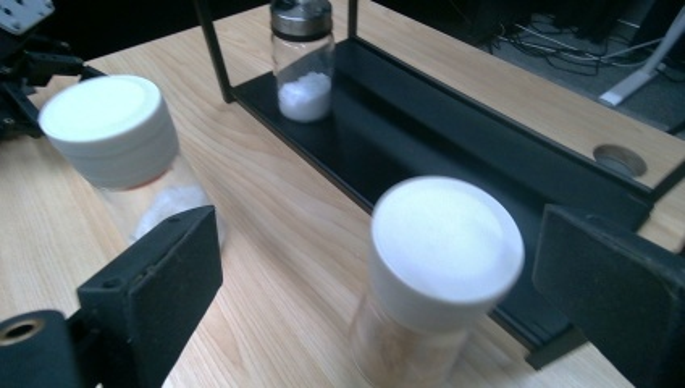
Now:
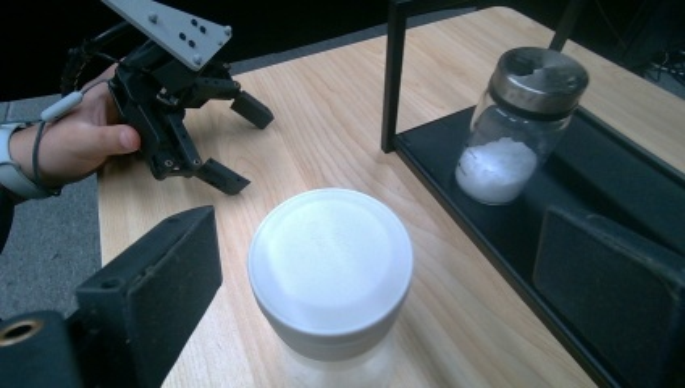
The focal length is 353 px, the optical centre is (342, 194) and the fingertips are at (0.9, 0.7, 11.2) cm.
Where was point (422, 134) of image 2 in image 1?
[254, 83]
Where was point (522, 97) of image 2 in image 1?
[293, 27]
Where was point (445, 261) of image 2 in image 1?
[275, 169]
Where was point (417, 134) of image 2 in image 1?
[250, 84]
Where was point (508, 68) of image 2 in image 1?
[276, 8]
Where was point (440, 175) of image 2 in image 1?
[267, 109]
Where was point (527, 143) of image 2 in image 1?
[324, 72]
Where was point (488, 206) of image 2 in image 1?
[305, 123]
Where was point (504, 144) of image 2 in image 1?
[309, 76]
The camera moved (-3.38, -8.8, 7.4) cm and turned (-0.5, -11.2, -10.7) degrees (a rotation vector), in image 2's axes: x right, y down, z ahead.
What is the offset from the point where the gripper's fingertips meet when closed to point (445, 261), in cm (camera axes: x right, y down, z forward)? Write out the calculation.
Match in image 1: (275, 169)
Lens distortion: small
With the camera's turn undone = (275, 169) rotated by (0.5, 11.2, 10.7) degrees = (350, 161)
Shift in y = 161 − 261 = -100 px
Pixels from centre = 161 − 194 = -33 px
Depth = (focal length × move down − pixels from centre × move ahead) / shift = (353 × (-8.8) − (-33) × 7.4) / (-100) = (-3106.4 − (-244.2)) / (-100) = -2862.2 / (-100) = 28.6 cm
Right of the camera = (x − centre x) × depth / focal length = (445 − 342) × 28.6 / 353 = 8.3 cm
Down from the camera = (y − centre y) × depth / focal length = (261 − 194) × 28.6 / 353 = 5.4 cm
Offset = (right, down, depth) − fingertips = (8.3, 5.4, 28.6) − (0.9, 0.7, 11.2) = (7.4, 4.7, 17.4) cm
If I closed now, would that point be between the fingertips? no
